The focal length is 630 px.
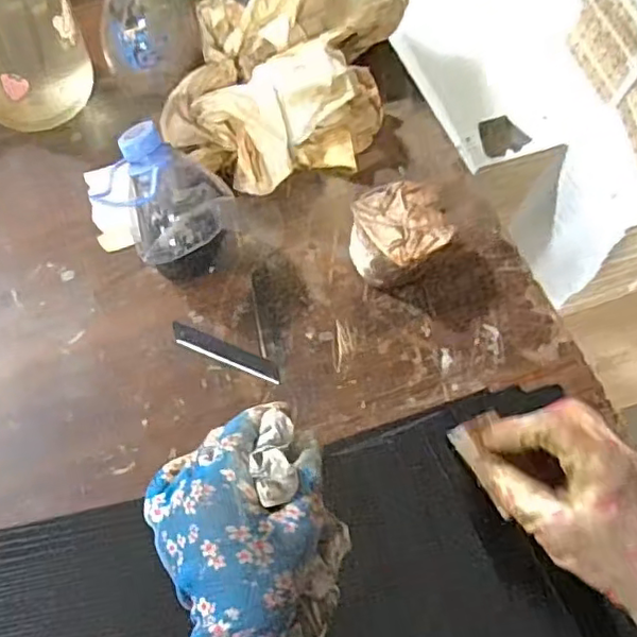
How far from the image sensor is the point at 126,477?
46.7 cm

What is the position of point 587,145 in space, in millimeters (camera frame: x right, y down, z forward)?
(422, -269, 1185)

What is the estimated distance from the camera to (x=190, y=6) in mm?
606

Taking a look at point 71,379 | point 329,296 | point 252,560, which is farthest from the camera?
point 329,296

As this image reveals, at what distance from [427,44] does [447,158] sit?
0.721 metres

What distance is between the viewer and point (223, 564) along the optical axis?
30.4 centimetres

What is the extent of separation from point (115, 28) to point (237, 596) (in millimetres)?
509

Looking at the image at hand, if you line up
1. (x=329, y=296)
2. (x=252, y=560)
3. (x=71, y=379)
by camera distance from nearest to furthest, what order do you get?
(x=252, y=560) < (x=71, y=379) < (x=329, y=296)

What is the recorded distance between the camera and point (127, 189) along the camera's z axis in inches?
19.60

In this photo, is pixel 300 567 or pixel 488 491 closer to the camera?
pixel 300 567

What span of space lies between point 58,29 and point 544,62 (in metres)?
0.952

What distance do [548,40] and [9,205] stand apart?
104.9 centimetres

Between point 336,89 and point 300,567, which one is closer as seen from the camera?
point 300,567

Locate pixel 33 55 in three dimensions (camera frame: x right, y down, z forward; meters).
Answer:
(-0.245, -0.222, 0.539)

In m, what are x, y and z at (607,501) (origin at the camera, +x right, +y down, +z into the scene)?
(0.157, 0.104, 0.375)

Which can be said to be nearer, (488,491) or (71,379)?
(488,491)

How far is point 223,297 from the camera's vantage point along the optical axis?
54.8cm

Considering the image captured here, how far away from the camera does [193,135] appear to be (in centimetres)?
59.0

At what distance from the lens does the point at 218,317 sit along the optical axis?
0.538 meters

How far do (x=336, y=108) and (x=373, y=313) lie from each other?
0.183 meters

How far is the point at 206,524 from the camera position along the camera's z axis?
1.015ft

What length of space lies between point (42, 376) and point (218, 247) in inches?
7.48

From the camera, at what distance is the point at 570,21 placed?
4.253 feet
